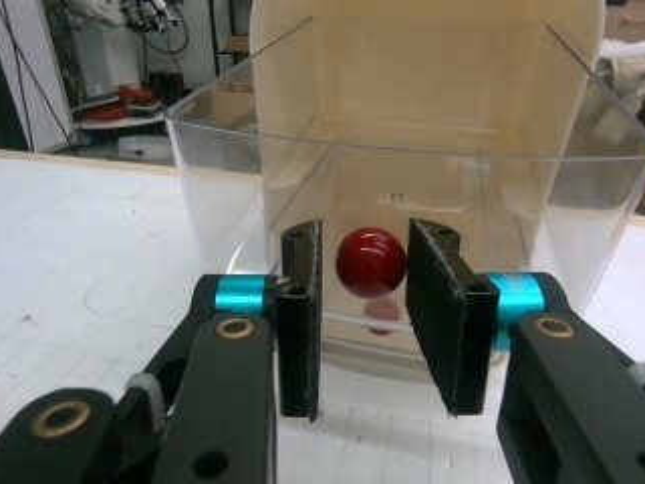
the point at 140,305 camera distance (mm): 289
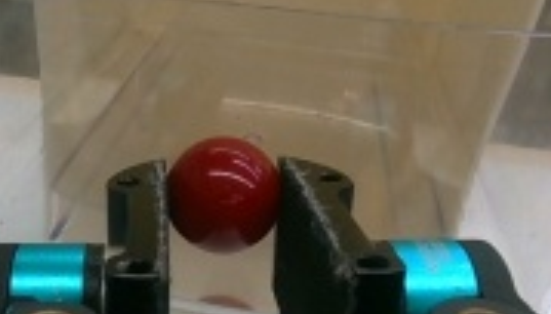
the point at 195,213 camera distance (mm): 115
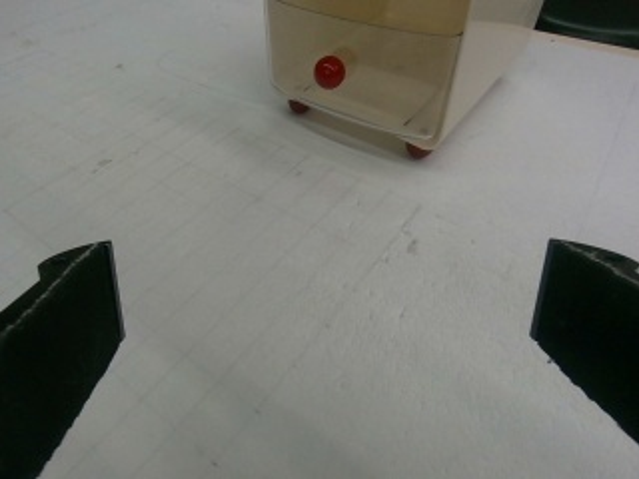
the point at 568,192 camera distance (mm): 252
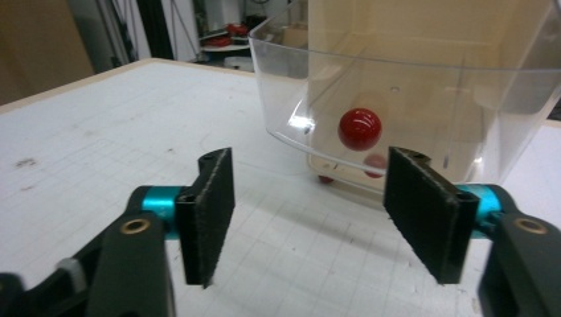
the point at 49,186 camera distance (mm): 279
